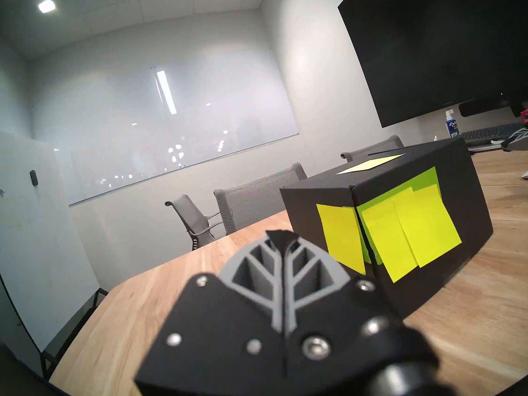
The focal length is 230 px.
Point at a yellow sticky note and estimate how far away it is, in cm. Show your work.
Position in the image: (340, 224)
Endpoints: (335, 206), (351, 268)
Size in the image = √((351 - 335)² + (268 - 206)²) = 64 px
Physical size ≈ 7.7 cm
Depth = focal length × physical size / size in the image = 230 × 7.7 / 64 = 27.7 cm
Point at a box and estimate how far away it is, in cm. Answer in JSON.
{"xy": [436, 167], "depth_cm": 26.8}
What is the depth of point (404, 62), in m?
1.25
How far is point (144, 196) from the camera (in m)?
2.31
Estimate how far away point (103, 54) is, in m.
2.20
